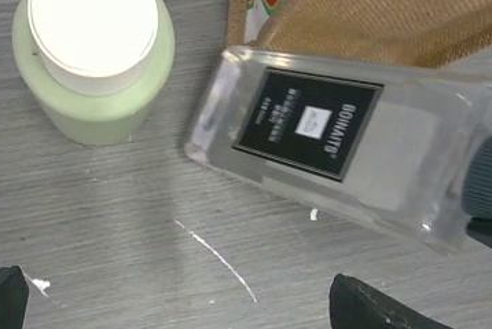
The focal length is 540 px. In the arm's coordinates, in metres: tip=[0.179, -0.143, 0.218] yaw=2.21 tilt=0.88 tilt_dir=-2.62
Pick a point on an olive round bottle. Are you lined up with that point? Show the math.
Olive round bottle: pixel (95, 41)
Going straight down, the gripper lands at: (131, 244)
Gap right in the image ≈ -0.023 m
Gap up in the image ≈ 0.081 m
Image right, in the arm's axes = (cos(yaw), sin(yaw)) = (cos(2.21), sin(2.21)) = (-0.597, 0.803)
Image up, in the arm's axes = (-sin(yaw), cos(yaw)) = (-0.803, -0.597)
Move = gap right × image right + gap up × image up = -0.023 × (-0.597, 0.803) + 0.081 × (-0.803, -0.597) = (-0.051, -0.067) m
Target = tip + move = (0.179, -0.143) + (-0.051, -0.067) = (0.128, -0.210) m
Length of the move = √((-0.051)² + (-0.067)²) = 0.084 m
Lined up (within 0.02 m)? 0.084 ≥ 0.02, so no
